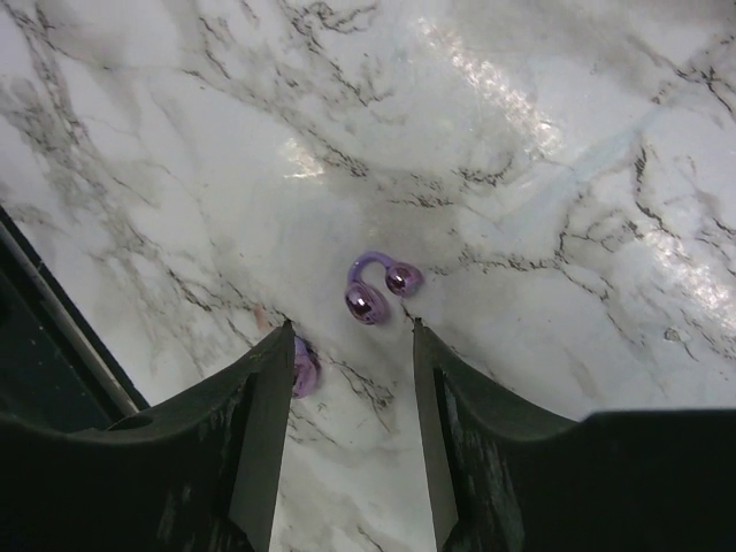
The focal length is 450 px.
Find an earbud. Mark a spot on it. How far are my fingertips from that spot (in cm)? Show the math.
Where the fingertips would meet: pixel (352, 338), depth ~ 14.9 cm
Earbud: pixel (305, 368), depth ~ 19.3 cm
Ahead = object depth - fingertip depth = 19.3 - 14.9 = 4.4 cm
Right of the fingertips ~ -2.2 cm
Down from the fingertips ~ 1.9 cm
Distance = sqrt(ahead**2 + right**2 + down**2) = sqrt(4.4**2 + (-2.2)**2 + 1.9**2) = 5.3 cm
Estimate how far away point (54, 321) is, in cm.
26.3
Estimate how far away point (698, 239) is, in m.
0.14
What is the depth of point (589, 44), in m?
0.15
